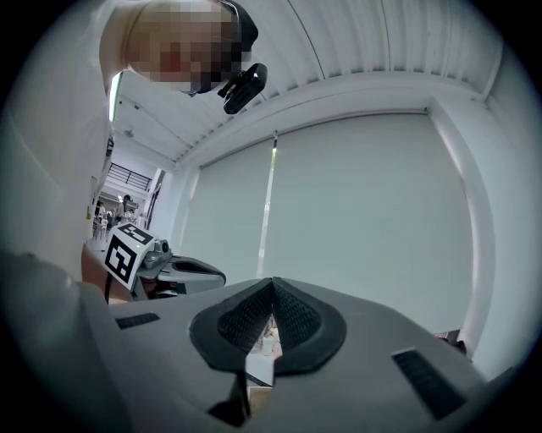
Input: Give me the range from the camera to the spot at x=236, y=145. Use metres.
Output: It's 1.999 m away.
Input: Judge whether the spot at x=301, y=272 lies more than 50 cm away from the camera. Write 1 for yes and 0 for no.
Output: 1
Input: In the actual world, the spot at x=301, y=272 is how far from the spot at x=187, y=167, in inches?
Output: 125.0 in or so.
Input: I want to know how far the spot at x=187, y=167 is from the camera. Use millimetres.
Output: It's 2588 mm away.
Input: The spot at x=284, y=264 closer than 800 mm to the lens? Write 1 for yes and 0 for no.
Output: 0
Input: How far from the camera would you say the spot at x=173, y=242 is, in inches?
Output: 83.6 in from the camera.
